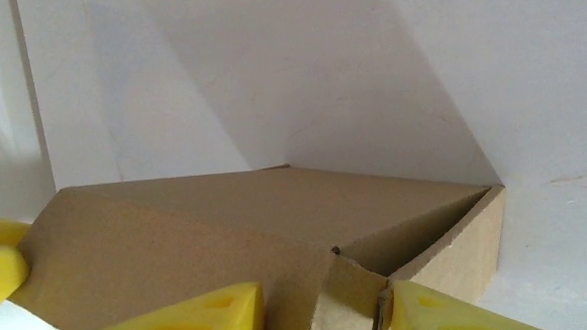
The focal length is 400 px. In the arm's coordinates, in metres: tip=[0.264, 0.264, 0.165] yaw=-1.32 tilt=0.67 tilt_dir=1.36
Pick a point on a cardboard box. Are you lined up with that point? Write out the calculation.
Cardboard box: at (115, 252)
Spot straight below the gripper: (325, 301)
Offset right in the image ≈ -0.087 m
Offset up in the image ≈ -0.009 m, ignoring height (the point only appears above the landing spot because of the viewpoint)
Image right, in the arm's axes = (cos(yaw), sin(yaw)) = (cos(-1.32), sin(-1.32)) = (0.248, -0.969)
Image up, in the arm's axes = (-sin(yaw), cos(yaw)) = (0.969, 0.248)
Move = offset right × image right + offset up × image up = -0.087 × (0.248, -0.969) + (-0.009) × (0.969, 0.248) = (-0.030, 0.082) m
Goal = tip + move = (0.264, 0.264) + (-0.030, 0.082) = (0.234, 0.346) m
Length of the move = √((-0.030)² + 0.082²) = 0.087 m
Lined up (within 0.02 m)? 0.087 ≥ 0.02, so no
